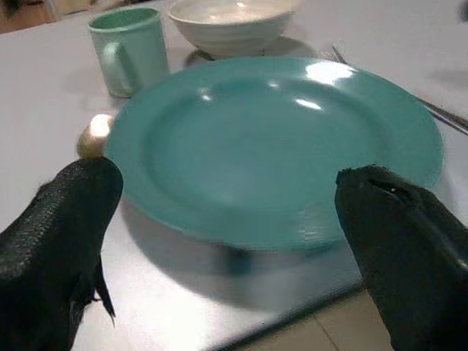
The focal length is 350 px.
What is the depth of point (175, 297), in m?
0.19
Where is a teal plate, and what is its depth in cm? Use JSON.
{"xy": [228, 151], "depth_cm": 26.4}
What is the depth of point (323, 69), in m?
0.30
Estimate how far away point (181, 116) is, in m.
0.30
